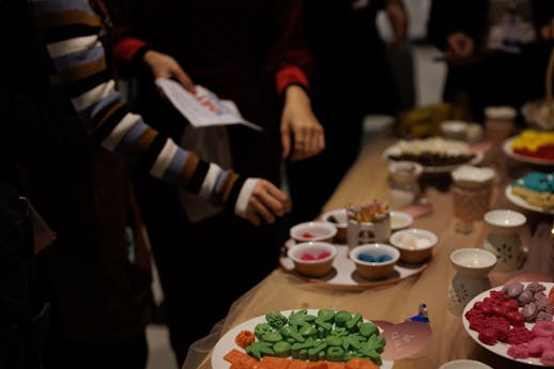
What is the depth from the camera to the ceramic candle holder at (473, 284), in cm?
127.1
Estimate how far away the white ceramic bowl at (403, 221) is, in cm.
168.2
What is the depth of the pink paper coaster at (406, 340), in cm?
113.3
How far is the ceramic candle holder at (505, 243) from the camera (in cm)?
144.5
